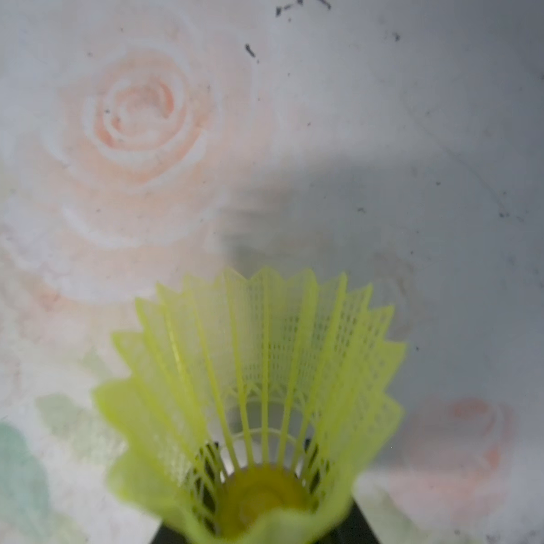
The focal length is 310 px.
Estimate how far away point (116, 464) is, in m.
0.108
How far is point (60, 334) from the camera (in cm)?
10.6
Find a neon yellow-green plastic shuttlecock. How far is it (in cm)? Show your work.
Position in the image: (288, 429)
Edge pixels: (98, 406), (400, 406)
Span in the image = 400 − 98 = 302 px
True span ≈ 10.3 cm
Distance from the camera = focal length × true span ÷ span in the image = 310 × 10.3 ÷ 302 = 10.6 cm
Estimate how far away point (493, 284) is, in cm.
10.0
